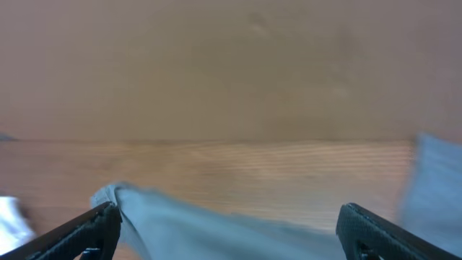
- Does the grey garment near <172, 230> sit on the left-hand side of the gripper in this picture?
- yes
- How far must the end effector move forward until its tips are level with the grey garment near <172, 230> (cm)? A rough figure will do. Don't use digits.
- nineteen centimetres
